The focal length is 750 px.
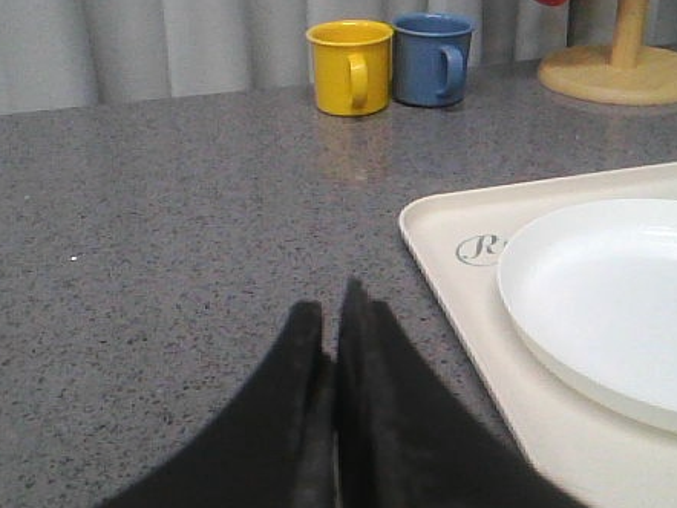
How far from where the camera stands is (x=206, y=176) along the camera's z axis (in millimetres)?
554

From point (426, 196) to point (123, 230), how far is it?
20.3 centimetres

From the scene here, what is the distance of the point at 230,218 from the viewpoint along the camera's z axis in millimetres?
498

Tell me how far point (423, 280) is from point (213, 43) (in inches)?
14.80

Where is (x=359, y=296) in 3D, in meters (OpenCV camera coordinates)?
(0.003, 0.007, 0.121)

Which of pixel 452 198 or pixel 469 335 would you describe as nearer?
pixel 469 335

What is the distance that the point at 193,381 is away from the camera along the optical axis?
0.361m

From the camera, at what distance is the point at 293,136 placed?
2.015 feet

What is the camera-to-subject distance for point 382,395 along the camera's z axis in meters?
0.089

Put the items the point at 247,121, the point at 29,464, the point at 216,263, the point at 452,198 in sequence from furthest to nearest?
the point at 247,121 > the point at 452,198 > the point at 216,263 > the point at 29,464

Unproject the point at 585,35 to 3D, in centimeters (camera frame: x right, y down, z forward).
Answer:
(26.1, -23.0, 77.7)

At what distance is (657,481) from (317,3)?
0.526 m

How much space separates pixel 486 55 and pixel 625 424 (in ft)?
1.713

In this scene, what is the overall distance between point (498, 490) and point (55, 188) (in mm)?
529

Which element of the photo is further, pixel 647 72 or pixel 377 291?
pixel 647 72

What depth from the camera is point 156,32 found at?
0.683m

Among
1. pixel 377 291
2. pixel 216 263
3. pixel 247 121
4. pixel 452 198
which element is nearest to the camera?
pixel 377 291

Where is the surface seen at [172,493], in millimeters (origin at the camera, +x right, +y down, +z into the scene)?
(-15, 21, 69)

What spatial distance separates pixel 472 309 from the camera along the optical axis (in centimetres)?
39.8

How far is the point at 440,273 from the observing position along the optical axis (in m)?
0.429

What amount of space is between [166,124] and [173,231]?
195 millimetres

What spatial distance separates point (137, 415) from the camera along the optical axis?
0.344 meters

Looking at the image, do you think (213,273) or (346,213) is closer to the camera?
(213,273)
